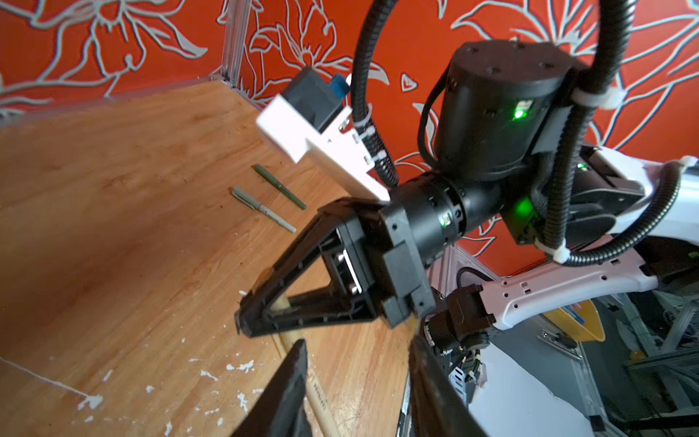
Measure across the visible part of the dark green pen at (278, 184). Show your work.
True size ≈ 13.9 cm
Edges: (255, 165), (306, 208)
Apparent size = √((306 - 255)² + (208 - 165)²) = 67 px
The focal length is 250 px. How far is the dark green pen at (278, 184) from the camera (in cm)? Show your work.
Distance = focal length × true size / apparent size = 250 × 13.9 / 67 = 51.9 cm
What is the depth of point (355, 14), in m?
0.54
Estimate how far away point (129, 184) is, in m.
0.39
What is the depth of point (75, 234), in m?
0.32
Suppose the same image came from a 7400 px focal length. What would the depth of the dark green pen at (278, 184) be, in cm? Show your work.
Distance = focal length × true size / apparent size = 7400 × 13.9 / 67 = 1535.2 cm
